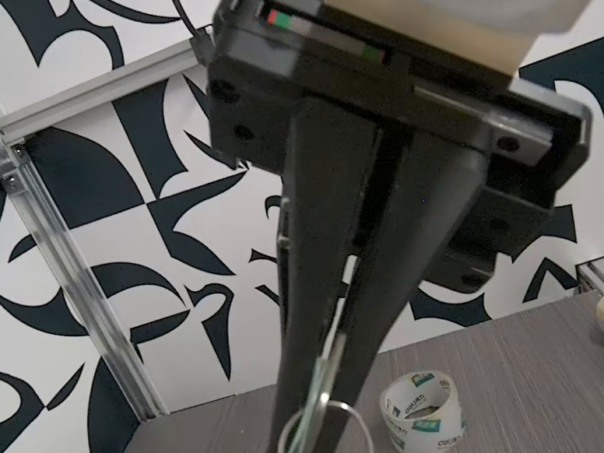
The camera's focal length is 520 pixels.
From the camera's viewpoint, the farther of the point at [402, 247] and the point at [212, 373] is the point at [212, 373].
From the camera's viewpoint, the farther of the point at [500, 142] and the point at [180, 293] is the point at [180, 293].
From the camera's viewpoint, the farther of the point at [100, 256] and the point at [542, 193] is the point at [100, 256].
